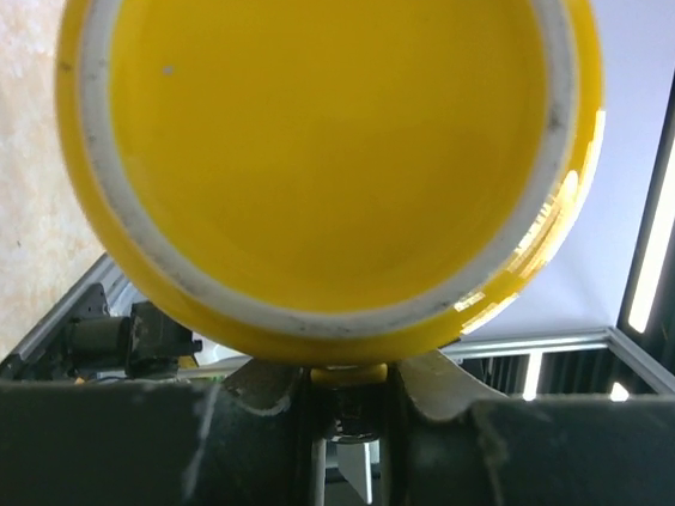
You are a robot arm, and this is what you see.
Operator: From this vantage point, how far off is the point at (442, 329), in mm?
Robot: Roughly 76 mm
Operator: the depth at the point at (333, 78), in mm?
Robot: Roughly 73 mm
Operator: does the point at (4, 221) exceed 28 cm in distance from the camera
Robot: Yes
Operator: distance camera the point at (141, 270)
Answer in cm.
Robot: Roughly 7.6 cm
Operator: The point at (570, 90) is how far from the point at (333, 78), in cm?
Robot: Roughly 3.7 cm
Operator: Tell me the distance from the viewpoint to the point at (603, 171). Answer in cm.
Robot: Roughly 84.0 cm
